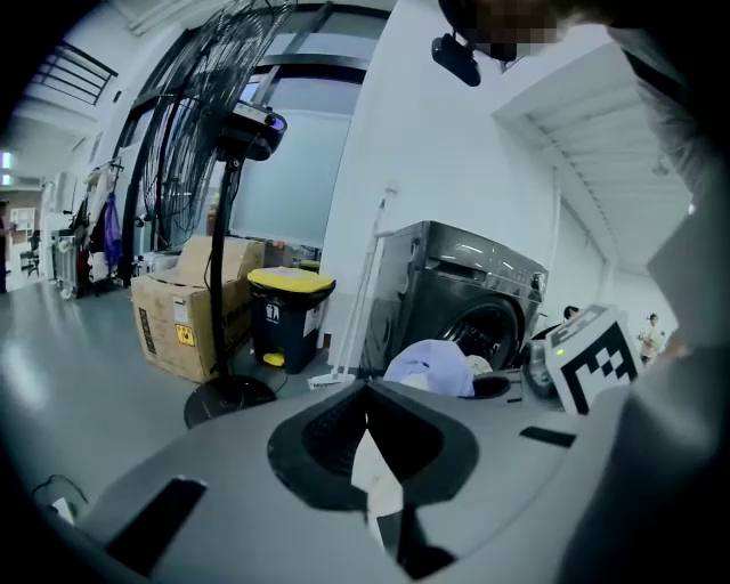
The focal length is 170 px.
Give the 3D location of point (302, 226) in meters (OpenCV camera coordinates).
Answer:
(-0.518, -0.577, 1.357)

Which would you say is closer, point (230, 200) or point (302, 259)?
point (230, 200)

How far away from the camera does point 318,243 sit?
1404 mm

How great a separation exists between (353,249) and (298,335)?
25.05 inches

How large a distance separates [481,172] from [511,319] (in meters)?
1.35

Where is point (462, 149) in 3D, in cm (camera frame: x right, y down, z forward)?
(79.8, -117.6, 104.2)

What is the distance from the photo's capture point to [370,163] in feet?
3.30

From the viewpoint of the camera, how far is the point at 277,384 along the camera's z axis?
2.619ft

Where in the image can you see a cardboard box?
[188, 307]

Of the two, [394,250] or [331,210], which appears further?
[331,210]

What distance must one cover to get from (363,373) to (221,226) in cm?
90.5

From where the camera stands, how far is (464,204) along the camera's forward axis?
1153 millimetres

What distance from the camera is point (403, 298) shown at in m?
0.49

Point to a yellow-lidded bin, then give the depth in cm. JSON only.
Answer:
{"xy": [290, 315], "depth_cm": 81.9}

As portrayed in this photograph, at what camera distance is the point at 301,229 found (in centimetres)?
136.4

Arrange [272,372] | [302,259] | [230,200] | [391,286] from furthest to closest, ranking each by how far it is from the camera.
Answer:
[302,259]
[272,372]
[391,286]
[230,200]

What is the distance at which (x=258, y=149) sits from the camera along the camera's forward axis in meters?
0.37

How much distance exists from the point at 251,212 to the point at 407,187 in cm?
130.4

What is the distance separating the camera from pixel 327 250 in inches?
42.92
